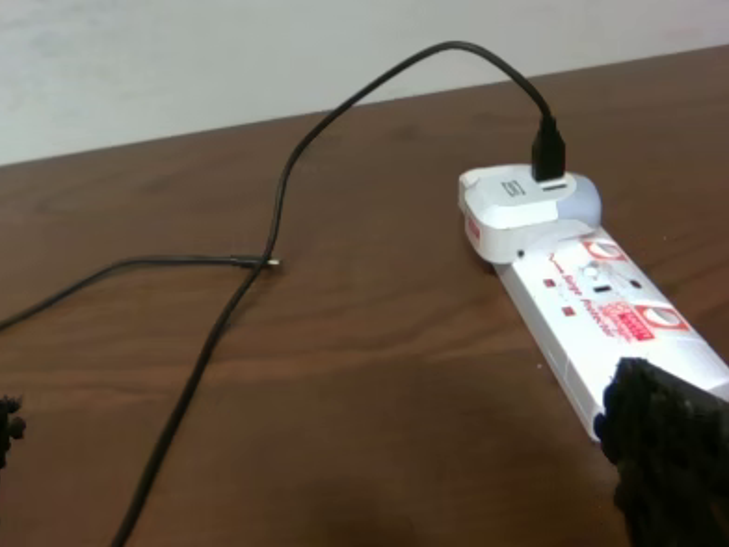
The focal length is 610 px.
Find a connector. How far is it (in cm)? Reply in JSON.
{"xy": [547, 153], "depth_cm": 32.7}
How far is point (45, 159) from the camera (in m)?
0.627
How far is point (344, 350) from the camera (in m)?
0.332
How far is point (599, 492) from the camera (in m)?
0.242
